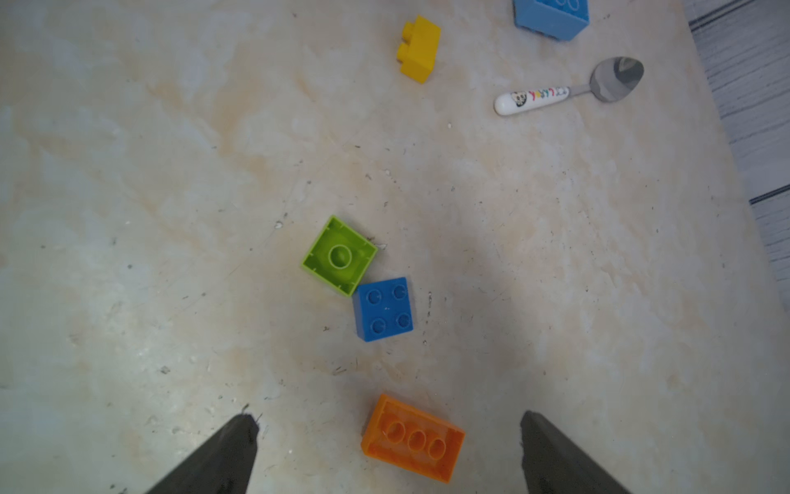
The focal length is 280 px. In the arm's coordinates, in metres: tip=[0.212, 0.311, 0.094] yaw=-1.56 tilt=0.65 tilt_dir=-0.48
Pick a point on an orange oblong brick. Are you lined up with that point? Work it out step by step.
Orange oblong brick: pixel (412, 439)
Where the gripper would land if lowered straight down: (346, 363)
Offset right in the picture ≈ 0.042 m
Offset up in the picture ≈ -0.044 m
Picture right, in the arm's axes = (cos(yaw), sin(yaw)) = (cos(-1.56), sin(-1.56)) = (0.011, -1.000)
Picture up, in the arm's axes = (-sin(yaw), cos(yaw)) = (1.000, 0.011)
Move = offset right * picture right + offset up * picture up = 0.042 * (0.011, -1.000) + (-0.044) * (1.000, 0.011) = (-0.044, -0.042) m
New position = tip + move = (0.212, 0.311) + (-0.044, -0.042) = (0.168, 0.269) m
Length of the move = sqrt((-0.044)^2 + (-0.042)^2) = 0.061 m
Lined up (within 0.02 m)? 0.061 >= 0.02, so no
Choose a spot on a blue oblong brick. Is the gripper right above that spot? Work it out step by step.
Blue oblong brick: pixel (551, 17)
Where the gripper would land if lowered straight down: (346, 363)
Offset right in the picture ≈ 0.160 m
Offset up in the picture ≈ 0.252 m
Picture right, in the arm's axes = (cos(yaw), sin(yaw)) = (cos(-1.56), sin(-1.56)) = (0.011, -1.000)
Picture up, in the arm's axes = (-sin(yaw), cos(yaw)) = (1.000, 0.011)
Move = offset right * picture right + offset up * picture up = 0.160 * (0.011, -1.000) + 0.252 * (1.000, 0.011) = (0.254, -0.157) m
New position = tip + move = (0.212, 0.311) + (0.254, -0.157) = (0.466, 0.154) m
Length of the move = sqrt(0.254^2 + (-0.157)^2) = 0.299 m
Lined up (within 0.02 m)? 0.299 >= 0.02, so no
